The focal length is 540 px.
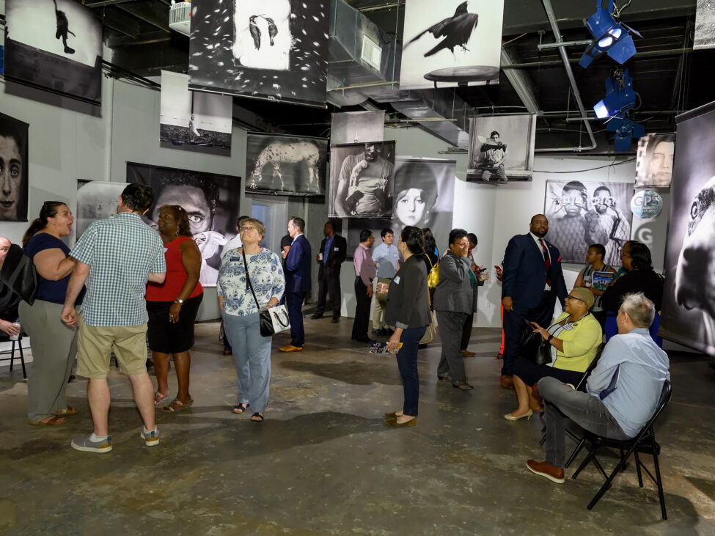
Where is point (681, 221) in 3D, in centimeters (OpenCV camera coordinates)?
(195, -28, 328)

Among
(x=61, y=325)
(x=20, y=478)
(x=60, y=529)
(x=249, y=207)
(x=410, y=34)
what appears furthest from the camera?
(x=249, y=207)

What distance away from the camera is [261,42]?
4.42 m

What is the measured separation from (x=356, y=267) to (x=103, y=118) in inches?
163

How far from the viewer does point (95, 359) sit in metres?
3.40

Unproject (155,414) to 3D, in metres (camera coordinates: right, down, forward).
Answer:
(-1.56, 1.13, 4.15)

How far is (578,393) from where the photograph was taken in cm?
332

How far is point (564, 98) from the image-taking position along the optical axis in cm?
995

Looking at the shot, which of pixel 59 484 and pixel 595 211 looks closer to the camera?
pixel 59 484

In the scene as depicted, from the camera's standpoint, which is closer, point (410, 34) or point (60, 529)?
point (60, 529)

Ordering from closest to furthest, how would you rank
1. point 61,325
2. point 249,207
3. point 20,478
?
1. point 20,478
2. point 61,325
3. point 249,207

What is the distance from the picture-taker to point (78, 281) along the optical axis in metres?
3.40

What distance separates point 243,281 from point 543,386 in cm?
227

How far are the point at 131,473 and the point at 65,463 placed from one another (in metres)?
0.47

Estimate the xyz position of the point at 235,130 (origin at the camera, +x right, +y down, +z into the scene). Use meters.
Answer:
(-2.18, -2.44, 9.62)

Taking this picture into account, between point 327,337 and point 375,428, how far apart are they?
159 inches

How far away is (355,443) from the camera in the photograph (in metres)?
4.01

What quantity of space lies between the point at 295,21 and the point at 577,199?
24.2ft

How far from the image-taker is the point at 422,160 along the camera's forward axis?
33.5 ft

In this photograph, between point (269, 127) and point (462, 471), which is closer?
point (462, 471)

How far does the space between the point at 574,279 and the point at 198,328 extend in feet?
23.0

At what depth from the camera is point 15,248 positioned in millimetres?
3970

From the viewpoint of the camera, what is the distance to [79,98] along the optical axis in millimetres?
5603
